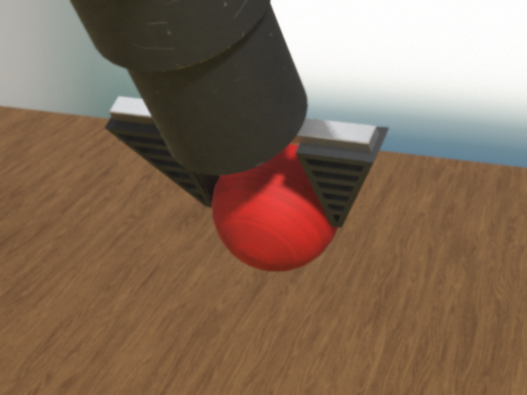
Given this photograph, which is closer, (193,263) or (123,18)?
(123,18)

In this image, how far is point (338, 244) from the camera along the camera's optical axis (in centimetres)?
366.6

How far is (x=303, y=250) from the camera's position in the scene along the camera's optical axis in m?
0.567

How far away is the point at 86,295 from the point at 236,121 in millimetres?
2756

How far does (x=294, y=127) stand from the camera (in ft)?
1.718

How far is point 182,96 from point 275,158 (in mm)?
85

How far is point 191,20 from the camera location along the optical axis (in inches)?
17.96

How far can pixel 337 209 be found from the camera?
557 millimetres

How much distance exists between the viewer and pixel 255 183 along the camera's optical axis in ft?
1.840

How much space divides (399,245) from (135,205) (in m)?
0.779

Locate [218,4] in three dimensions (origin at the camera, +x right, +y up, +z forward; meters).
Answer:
(-0.015, 0.066, 0.457)

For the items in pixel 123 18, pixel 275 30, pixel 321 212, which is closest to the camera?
pixel 123 18

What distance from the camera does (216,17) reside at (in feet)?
1.509

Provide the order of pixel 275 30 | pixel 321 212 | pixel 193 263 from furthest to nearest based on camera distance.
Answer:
pixel 193 263 → pixel 321 212 → pixel 275 30

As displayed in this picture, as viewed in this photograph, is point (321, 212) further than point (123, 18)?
Yes

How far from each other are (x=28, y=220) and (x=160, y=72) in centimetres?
327.3

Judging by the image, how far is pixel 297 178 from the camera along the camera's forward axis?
562mm

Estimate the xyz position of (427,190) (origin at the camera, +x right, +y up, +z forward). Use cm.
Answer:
(51.4, 2.2, 419.2)

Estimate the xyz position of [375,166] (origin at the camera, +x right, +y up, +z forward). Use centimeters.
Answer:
(37.0, 10.2, 440.8)

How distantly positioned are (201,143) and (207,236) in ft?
10.361

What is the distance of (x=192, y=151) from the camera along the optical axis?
0.518m

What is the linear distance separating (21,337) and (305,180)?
2484 millimetres

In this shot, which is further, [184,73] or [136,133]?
[136,133]
